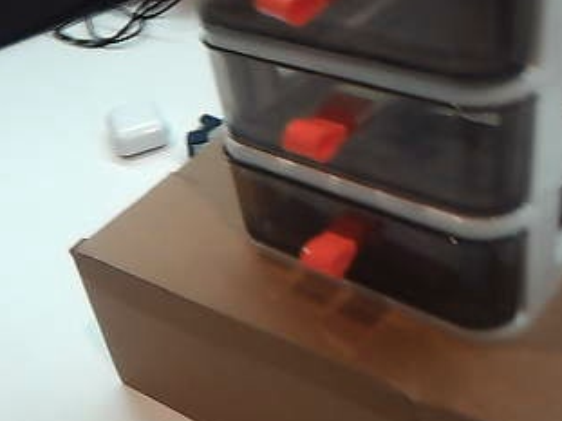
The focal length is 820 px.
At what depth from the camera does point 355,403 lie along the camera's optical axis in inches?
11.87

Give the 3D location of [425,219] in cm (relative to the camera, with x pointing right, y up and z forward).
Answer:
(4.8, -0.3, 27.4)

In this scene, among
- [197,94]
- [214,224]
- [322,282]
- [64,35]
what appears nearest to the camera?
[322,282]

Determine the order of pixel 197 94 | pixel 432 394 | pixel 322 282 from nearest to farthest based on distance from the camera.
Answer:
pixel 432 394
pixel 322 282
pixel 197 94

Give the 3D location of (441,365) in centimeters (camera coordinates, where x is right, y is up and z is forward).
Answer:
(5.7, -5.5, 28.8)

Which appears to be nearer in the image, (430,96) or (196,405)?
(430,96)

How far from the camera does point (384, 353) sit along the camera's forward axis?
297 mm

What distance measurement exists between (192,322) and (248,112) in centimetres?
9.4

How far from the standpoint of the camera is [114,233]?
381mm

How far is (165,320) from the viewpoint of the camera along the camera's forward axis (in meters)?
0.36

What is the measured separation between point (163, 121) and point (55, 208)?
108mm

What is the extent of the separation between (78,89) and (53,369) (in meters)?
0.34

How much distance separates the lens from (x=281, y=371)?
0.32m

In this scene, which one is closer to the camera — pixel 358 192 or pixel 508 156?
pixel 508 156

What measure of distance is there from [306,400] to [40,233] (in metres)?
0.29

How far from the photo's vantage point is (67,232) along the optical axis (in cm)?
54.9

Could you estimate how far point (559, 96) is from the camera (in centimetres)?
24.8

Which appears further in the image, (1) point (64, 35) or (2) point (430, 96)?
(1) point (64, 35)

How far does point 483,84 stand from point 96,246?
20.6 centimetres

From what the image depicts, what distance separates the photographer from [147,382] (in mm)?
407

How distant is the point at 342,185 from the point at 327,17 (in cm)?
6.3

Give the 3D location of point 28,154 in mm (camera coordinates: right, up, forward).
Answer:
(-198, 44, 643)

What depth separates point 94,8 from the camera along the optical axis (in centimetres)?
85.7
